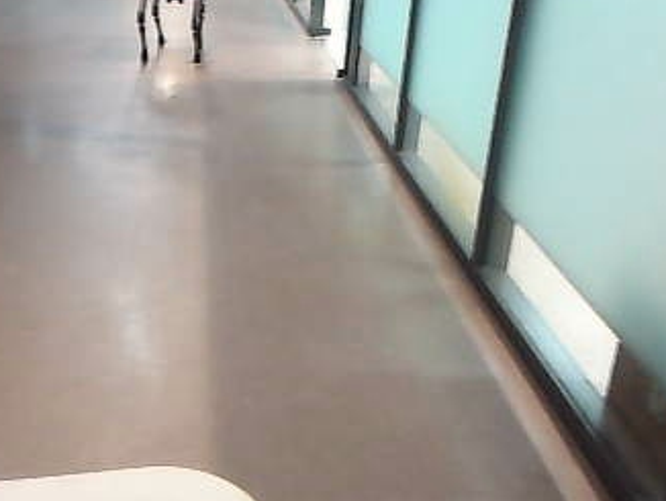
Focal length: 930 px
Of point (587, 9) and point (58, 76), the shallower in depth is point (587, 9).
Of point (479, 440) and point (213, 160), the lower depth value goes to point (479, 440).
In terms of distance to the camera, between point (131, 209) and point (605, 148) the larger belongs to point (131, 209).
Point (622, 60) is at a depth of 191 cm.
